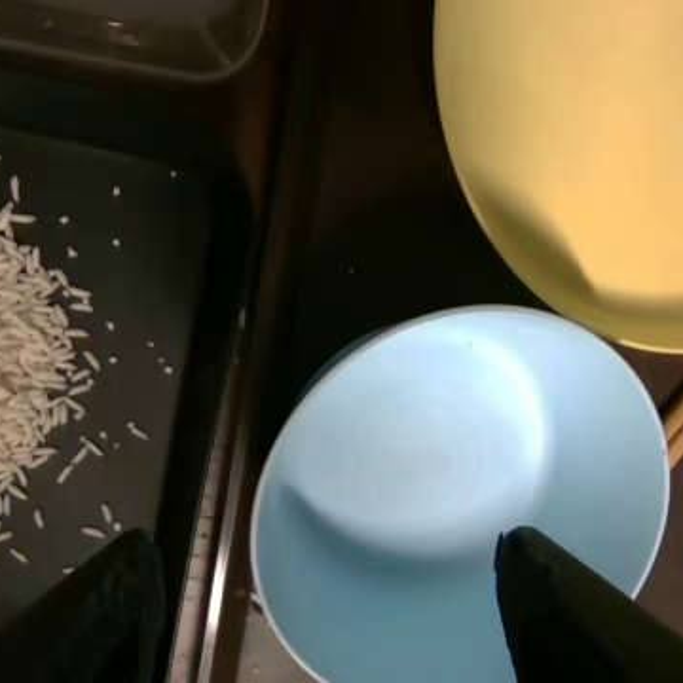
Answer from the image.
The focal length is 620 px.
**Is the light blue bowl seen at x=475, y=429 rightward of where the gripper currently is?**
Yes.

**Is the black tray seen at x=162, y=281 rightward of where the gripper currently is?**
No.

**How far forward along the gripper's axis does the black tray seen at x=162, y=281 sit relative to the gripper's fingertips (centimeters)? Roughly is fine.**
Roughly 10 cm.

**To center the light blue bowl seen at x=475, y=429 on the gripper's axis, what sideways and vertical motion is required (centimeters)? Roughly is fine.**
5 cm right, 5 cm down.

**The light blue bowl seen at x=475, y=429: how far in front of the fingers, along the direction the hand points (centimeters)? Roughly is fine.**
Roughly 10 cm.

